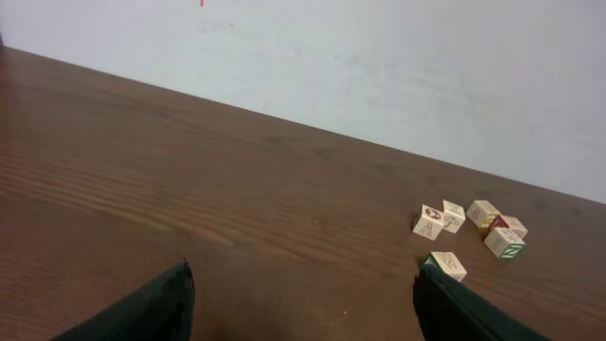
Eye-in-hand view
Q1. how far away is the spot at (210, 117) from the spot at (247, 292)
1: 34.5 centimeters
2: 8.3 centimeters
3: 16.9 centimeters
4: 4.1 centimeters
A1. 1

Q2. how far away is the spot at (454, 214) from the spot at (169, 82)
1: 32.5 centimeters
2: 54.0 centimeters
A2. 2

Q3. how far away is the spot at (452, 82) from the spot at (473, 14)
1: 16.5 centimeters
2: 7.7 centimeters
3: 11.3 centimeters
A3. 3

Q4. The spot at (584, 277) or the spot at (452, 82): which one is nearer the camera?
1: the spot at (584, 277)
2: the spot at (452, 82)
A4. 1

Q5. How much farther than the spot at (454, 214) is the spot at (169, 82) from the camera?
1: 25.9 centimeters
2: 10.2 centimeters
3: 6.4 centimeters
4: 16.3 centimeters
A5. 4

